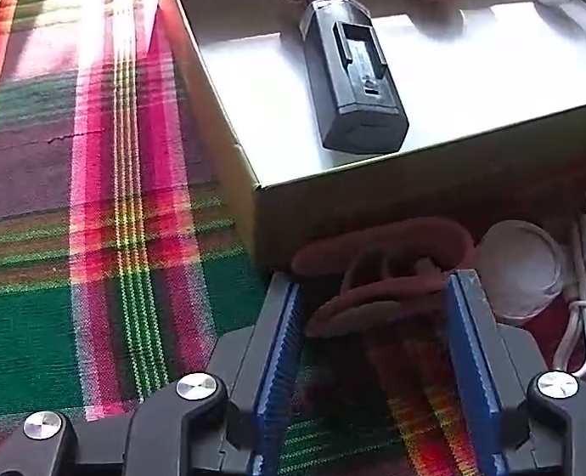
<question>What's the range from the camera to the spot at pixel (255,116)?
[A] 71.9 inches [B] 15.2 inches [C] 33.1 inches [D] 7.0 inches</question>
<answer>D</answer>
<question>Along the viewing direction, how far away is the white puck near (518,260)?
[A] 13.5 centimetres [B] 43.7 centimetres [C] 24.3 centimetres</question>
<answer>A</answer>
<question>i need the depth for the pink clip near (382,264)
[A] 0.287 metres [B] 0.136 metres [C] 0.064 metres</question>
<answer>B</answer>
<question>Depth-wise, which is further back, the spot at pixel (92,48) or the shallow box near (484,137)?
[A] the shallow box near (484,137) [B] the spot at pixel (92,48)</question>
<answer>B</answer>
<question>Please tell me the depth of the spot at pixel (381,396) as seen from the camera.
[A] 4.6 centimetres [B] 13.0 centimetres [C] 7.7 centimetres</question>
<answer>B</answer>
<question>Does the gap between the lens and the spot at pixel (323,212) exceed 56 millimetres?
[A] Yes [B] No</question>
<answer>A</answer>
